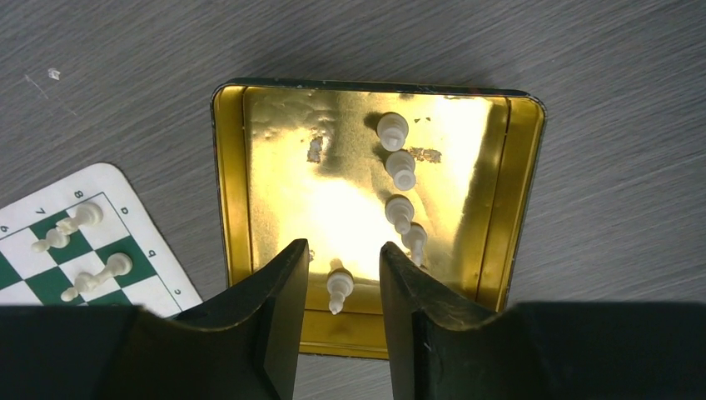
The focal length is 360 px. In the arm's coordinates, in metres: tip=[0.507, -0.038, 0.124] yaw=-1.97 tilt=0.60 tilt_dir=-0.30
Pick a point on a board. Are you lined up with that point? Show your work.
Board: pixel (37, 274)
Spot straight below the gripper: (353, 190)
Error right in the picture ≈ -0.259 m
Error up in the picture ≈ -0.077 m
Picture right, in the arm's axes = (cos(yaw), sin(yaw)) = (cos(-1.97), sin(-1.97)) = (-0.389, -0.921)
Picture up, in the arm's axes = (-sin(yaw), cos(yaw)) = (0.921, -0.389)
Move = error right × picture right + error up × picture up = -0.259 × (-0.389, -0.921) + (-0.077) × (0.921, -0.389) = (0.030, 0.268) m
New position = tip + move = (0.507, -0.038) + (0.030, 0.268) = (0.537, 0.230) m
Distance to move = √(0.030² + 0.268²) = 0.270 m
Lined up (within 0.02 m)? 0.270 ≥ 0.02, so no
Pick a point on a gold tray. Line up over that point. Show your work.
Gold tray: pixel (305, 181)
Spot straight below the gripper: (353, 190)
Error right in the picture ≈ -0.033 m
Error up in the picture ≈ 0.007 m
Picture right, in the arm's axes = (cos(yaw), sin(yaw)) = (cos(-1.97), sin(-1.97)) = (-0.389, -0.921)
Picture up, in the arm's axes = (-sin(yaw), cos(yaw)) = (0.921, -0.389)
Move = error right × picture right + error up × picture up = -0.033 × (-0.389, -0.921) + 0.007 × (0.921, -0.389) = (0.019, 0.028) m
New position = tip + move = (0.507, -0.038) + (0.019, 0.028) = (0.526, -0.010) m
Distance to move = √(0.019² + 0.028²) = 0.034 m
Lined up already (within 0.02 m)? 0.034 ≥ 0.02, so no
